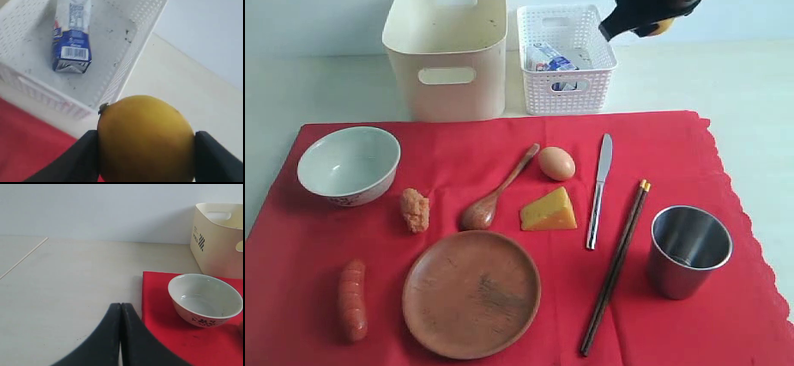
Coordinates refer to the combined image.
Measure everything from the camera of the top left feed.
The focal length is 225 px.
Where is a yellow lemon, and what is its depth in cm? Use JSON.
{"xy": [146, 147], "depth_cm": 9.7}
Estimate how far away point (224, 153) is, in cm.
9.2
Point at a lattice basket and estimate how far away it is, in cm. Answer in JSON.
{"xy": [119, 52], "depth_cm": 36.7}
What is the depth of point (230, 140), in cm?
40.7
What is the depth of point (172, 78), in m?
0.401
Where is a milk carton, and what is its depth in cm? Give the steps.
Position in the image: (70, 31)
Opposite edges: (53, 30), (88, 30)
Size in the image = 88 - 53 = 35 px
Actual size ≈ 4.4 cm
Distance = focal length * actual size / size in the image = 225 * 4.4 / 35 = 28.3 cm
